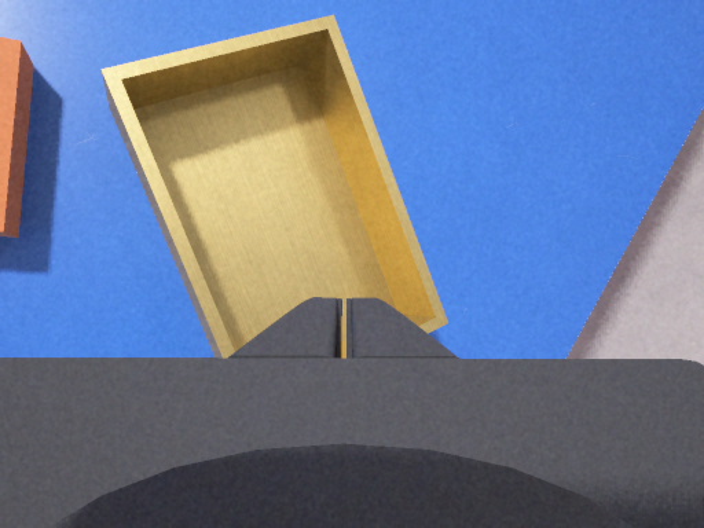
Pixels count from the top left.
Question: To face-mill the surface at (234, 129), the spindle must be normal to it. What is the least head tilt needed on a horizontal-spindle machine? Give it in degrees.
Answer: 90

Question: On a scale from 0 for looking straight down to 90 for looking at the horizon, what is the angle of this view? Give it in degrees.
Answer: 21

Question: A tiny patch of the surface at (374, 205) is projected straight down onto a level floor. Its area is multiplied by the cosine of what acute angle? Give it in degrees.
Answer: 90

